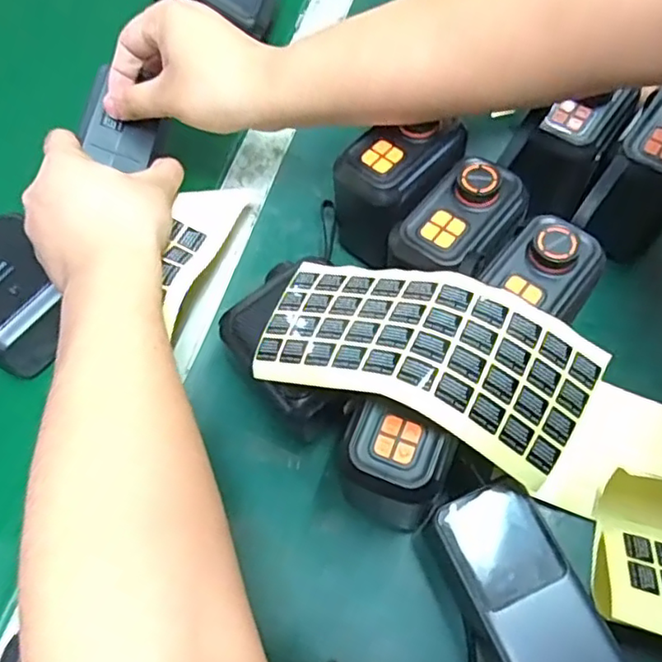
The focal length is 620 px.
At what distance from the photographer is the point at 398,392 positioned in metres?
0.302

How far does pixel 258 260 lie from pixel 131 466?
26.0 centimetres

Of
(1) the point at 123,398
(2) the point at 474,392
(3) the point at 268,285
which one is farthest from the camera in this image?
(3) the point at 268,285

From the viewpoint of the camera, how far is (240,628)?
227mm

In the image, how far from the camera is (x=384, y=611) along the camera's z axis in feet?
1.176

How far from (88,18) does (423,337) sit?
0.682 metres

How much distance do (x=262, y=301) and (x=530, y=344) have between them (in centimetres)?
16.5

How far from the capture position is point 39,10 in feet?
2.461

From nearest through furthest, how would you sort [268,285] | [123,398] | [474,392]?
[123,398]
[474,392]
[268,285]

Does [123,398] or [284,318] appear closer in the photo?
[123,398]

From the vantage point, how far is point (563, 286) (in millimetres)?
346

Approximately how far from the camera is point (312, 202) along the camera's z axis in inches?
19.49

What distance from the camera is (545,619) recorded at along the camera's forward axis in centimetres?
30.8

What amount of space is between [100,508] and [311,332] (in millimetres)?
165

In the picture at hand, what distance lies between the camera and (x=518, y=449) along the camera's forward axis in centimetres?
31.2

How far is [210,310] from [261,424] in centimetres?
9.9

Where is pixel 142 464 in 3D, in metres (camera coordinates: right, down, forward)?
(-0.073, 0.052, 0.239)

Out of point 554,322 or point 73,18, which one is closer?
point 554,322

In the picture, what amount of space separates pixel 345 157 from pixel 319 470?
19.9cm

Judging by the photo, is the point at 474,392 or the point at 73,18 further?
the point at 73,18

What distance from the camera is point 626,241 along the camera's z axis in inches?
16.82

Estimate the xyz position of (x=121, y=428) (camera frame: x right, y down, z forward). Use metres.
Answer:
(-0.083, 0.039, 0.247)

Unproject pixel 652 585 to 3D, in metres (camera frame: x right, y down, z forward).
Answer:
(0.174, 0.137, 0.336)
